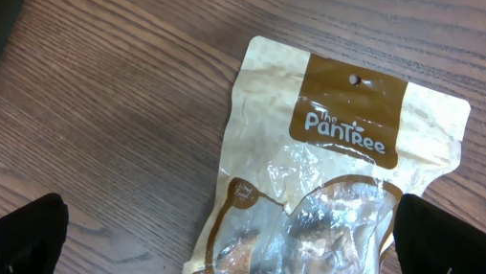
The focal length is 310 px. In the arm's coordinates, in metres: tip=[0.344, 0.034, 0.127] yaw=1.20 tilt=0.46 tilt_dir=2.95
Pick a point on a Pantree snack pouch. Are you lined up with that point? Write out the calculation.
Pantree snack pouch: pixel (342, 139)
Where the gripper would land: (239, 151)
Error right in the picture ≈ 0.066 m
Error up in the picture ≈ 0.011 m
Picture right, in the arm's axes = (cos(yaw), sin(yaw)) = (cos(1.20), sin(1.20)) = (0.362, 0.932)
Picture up, in the arm's axes = (-sin(yaw), cos(yaw)) = (-0.932, 0.362)
Move = error right × picture right + error up × picture up = 0.066 × (0.362, 0.932) + 0.011 × (-0.932, 0.362) = (0.014, 0.065) m
Target = tip + move = (0.344, 0.034) + (0.014, 0.065) = (0.358, 0.099) m
Distance to move = √(0.014² + 0.065²) = 0.066 m
Lined up (within 0.02 m)? 0.066 ≥ 0.02, so no
